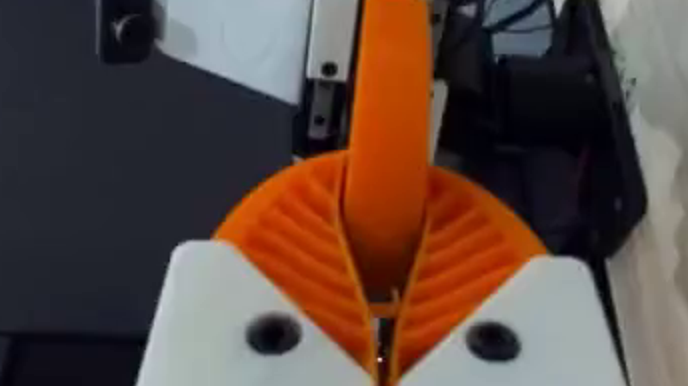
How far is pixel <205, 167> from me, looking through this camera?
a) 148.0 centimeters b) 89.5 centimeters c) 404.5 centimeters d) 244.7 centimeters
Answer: d)
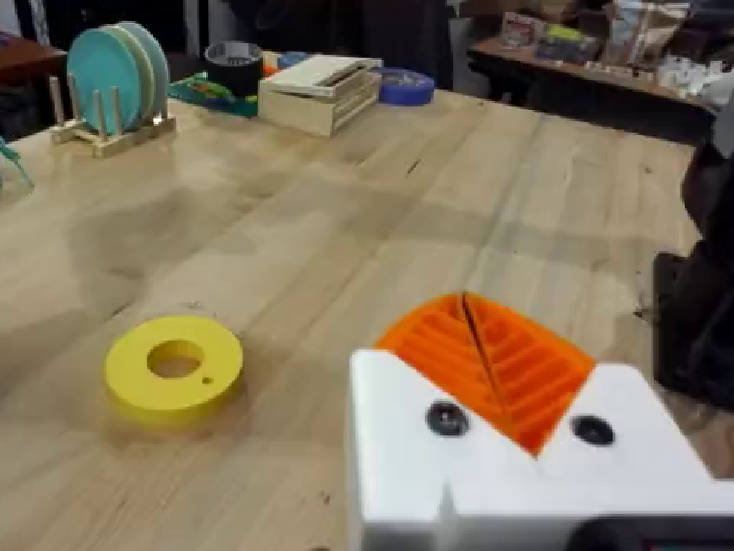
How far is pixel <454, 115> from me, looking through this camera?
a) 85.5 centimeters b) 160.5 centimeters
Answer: a)
